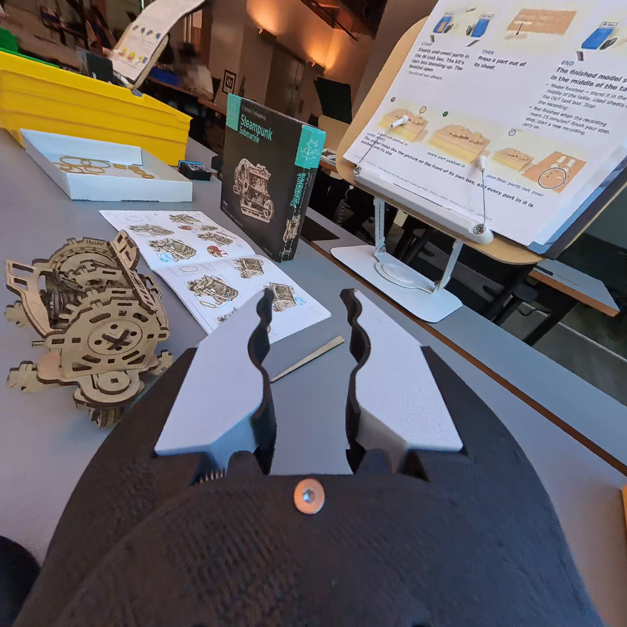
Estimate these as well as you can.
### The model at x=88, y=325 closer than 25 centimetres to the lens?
Yes

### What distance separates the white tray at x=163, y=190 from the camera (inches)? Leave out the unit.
16.5

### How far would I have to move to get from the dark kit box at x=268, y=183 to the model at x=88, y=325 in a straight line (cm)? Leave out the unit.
29.4

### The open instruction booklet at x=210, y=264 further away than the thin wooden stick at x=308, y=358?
Yes

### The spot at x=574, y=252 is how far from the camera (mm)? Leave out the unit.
3233

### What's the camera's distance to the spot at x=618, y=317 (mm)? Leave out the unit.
3946

